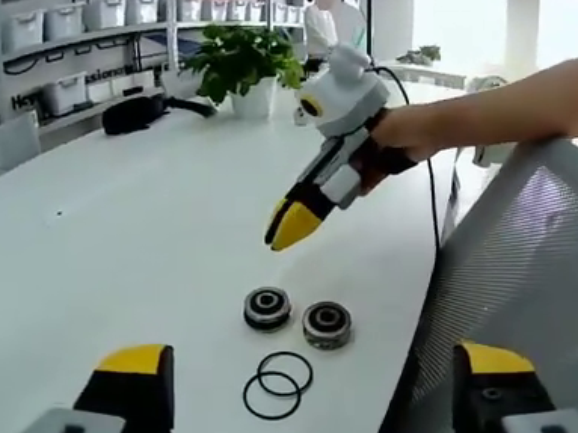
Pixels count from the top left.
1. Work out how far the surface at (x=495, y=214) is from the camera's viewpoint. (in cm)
Roughly 28.7 cm from the viewpoint.
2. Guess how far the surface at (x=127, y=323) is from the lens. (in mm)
Its depth is about 283 mm.
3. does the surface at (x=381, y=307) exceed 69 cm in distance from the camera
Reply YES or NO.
NO
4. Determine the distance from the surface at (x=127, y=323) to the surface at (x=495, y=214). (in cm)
About 39.8 cm, straight-line.
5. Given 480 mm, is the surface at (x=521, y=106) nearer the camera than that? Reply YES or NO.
YES
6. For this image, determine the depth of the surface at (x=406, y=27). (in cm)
About 453.5 cm.
